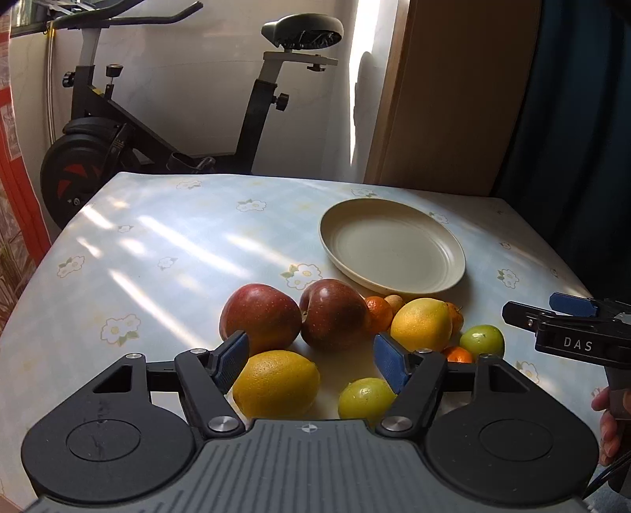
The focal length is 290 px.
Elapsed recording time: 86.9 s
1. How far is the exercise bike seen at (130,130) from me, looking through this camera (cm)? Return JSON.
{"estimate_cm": 69.8}
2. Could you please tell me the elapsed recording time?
86.9 seconds
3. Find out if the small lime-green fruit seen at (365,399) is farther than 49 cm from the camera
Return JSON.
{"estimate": false}
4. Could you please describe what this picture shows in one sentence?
A gripper with blue-tipped fingers reaches toward an assortment of fruit beside an empty round plate, with an exercise bike in the background and part of another gripper held at the right.
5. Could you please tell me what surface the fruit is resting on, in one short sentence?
The fruit is resting on a table with a pale, flower-patterned covering.
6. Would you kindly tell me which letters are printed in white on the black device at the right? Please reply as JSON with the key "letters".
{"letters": "DAS"}
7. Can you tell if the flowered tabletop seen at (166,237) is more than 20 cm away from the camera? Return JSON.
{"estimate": true}
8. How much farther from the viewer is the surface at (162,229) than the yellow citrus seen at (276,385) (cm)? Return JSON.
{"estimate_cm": 18.5}
